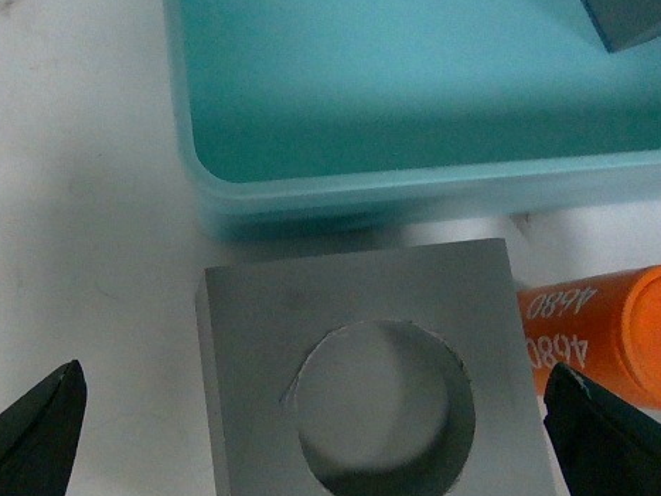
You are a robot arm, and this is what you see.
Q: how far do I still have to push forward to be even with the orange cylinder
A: 5.4 centimetres.
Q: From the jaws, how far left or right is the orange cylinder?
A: Right: 10.2 centimetres.
